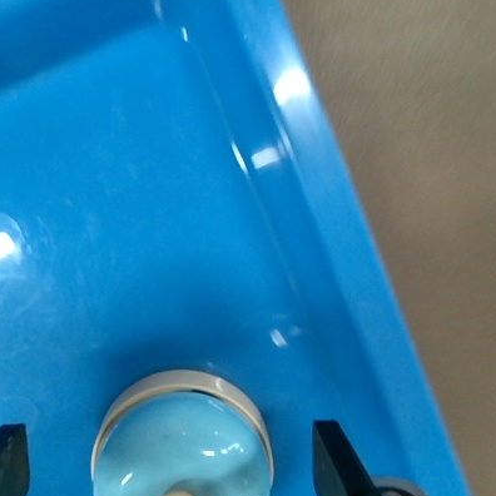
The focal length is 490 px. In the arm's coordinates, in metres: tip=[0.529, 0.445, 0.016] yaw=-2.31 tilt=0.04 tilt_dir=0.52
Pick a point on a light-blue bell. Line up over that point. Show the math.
Light-blue bell: at (180, 471)
Spot straight below the gripper: (170, 431)
Gap right in the image ≈ 0.005 m
Gap up in the image ≈ -0.002 m
Image right, in the arm's axes = (cos(yaw), sin(yaw)) = (cos(-2.31), sin(-2.31)) = (-0.674, -0.739)
Image up, in the arm's axes = (-sin(yaw), cos(yaw)) = (0.739, -0.674)
Move = gap right * image right + gap up * image up = 0.005 * (-0.674, -0.739) + (-0.002) * (0.739, -0.674) = (-0.005, -0.002) m
Goal = tip + move = (0.529, 0.445) + (-0.005, -0.002) = (0.524, 0.443) m
Length of the move = sqrt((-0.005)^2 + (-0.002)^2) = 0.005 m
Lined up before the move (within 0.02 m)? 0.005 < 0.02, so yes
